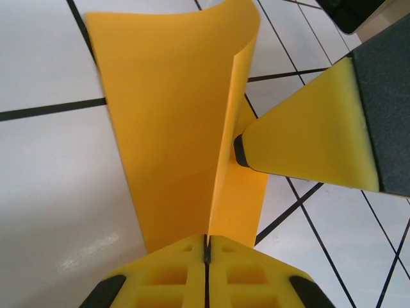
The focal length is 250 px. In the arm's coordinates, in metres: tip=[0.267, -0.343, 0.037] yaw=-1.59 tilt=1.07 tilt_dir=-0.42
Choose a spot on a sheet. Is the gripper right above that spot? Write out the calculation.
Sheet: at (166, 128)
Where the gripper would land: (170, 254)
Gap right in the image ≈ -0.009 m
Gap up in the image ≈ 0.063 m
Image right, in the arm's axes = (cos(yaw), sin(yaw)) = (cos(-1.59), sin(-1.59)) = (-0.019, -1.000)
Image up, in the arm's axes = (-sin(yaw), cos(yaw)) = (1.000, -0.019)
Move = gap right × image right + gap up × image up = -0.009 × (-0.019, -1.000) + 0.063 × (1.000, -0.019) = (0.063, 0.008) m
Target = tip + move = (0.267, -0.343) + (0.063, 0.008) = (0.330, -0.335) m
Length of the move = √(0.063² + 0.008²) = 0.064 m
Lined up (within 0.02 m)? 0.064 ≥ 0.02, so no
